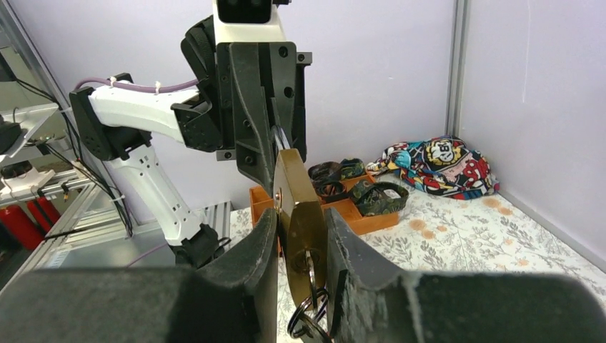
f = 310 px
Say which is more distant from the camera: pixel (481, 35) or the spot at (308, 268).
Pixel (481, 35)
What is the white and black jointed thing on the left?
A robot arm
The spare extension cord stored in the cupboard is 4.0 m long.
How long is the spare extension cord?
4.0 m
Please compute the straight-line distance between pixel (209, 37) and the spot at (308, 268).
26.1 cm
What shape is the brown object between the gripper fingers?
Long and box-shaped
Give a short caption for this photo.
Robot gripper above a speckled surface
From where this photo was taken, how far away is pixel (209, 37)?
29.3 cm
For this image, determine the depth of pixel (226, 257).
8.7 cm
